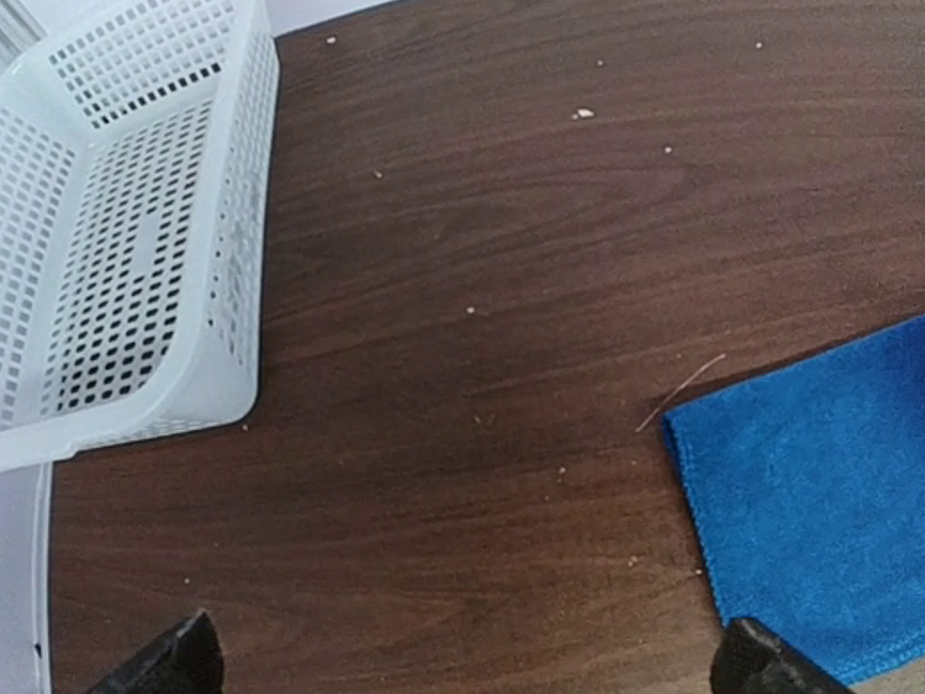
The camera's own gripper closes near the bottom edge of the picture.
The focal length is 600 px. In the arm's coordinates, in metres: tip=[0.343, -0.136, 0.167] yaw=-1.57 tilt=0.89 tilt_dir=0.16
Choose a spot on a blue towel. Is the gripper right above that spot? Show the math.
Blue towel: at (847, 475)
Spot straight below the gripper: (538, 637)
Error right in the picture ≈ 0.141 m
Error up in the picture ≈ 0.057 m
Picture right, in the arm's axes = (cos(yaw), sin(yaw)) = (cos(-1.57), sin(-1.57)) = (0.001, -1.000)
Picture up, in the arm's axes = (-sin(yaw), cos(yaw)) = (1.000, 0.001)
Move = error right × picture right + error up × picture up = 0.141 × (0.001, -1.000) + 0.057 × (1.000, 0.001) = (0.057, -0.141) m
Target = tip + move = (0.343, -0.136) + (0.057, -0.141) = (0.400, -0.277) m
Length of the move = √(0.057² + (-0.141)²) = 0.152 m
Lined up (within 0.02 m)? 0.152 ≥ 0.02, so no
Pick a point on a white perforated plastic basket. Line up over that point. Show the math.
White perforated plastic basket: at (79, 314)
Spot straight below the gripper: (538, 637)
Error right in the picture ≈ -0.298 m
Error up in the picture ≈ 0.181 m
Picture right, in the arm's axes = (cos(yaw), sin(yaw)) = (cos(-1.57), sin(-1.57)) = (0.001, -1.000)
Picture up, in the arm's axes = (-sin(yaw), cos(yaw)) = (1.000, 0.001)
Move = error right × picture right + error up × picture up = -0.298 × (0.001, -1.000) + 0.181 × (1.000, 0.001) = (0.181, 0.298) m
Target = tip + move = (0.343, -0.136) + (0.181, 0.298) = (0.524, 0.162) m
Length of the move = √(0.181² + 0.298²) = 0.349 m
Lined up before moving (within 0.02 m)? 0.349 ≥ 0.02, so no
